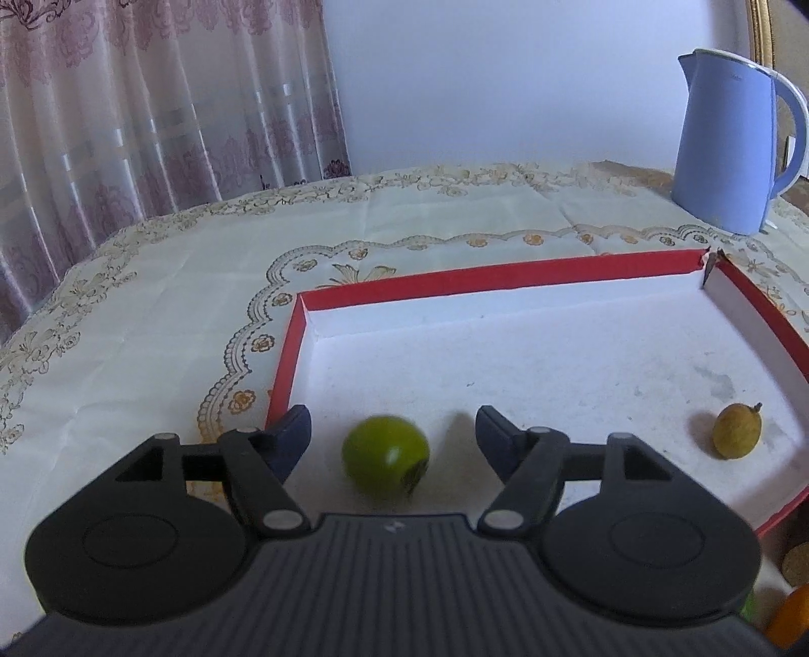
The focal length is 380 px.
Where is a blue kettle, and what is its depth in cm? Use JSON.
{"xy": [706, 188], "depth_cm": 33.4}
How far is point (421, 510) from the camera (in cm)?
14.5
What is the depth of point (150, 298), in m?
0.32
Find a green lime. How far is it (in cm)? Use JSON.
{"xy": [386, 453], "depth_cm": 13.7}
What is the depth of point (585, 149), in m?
0.90
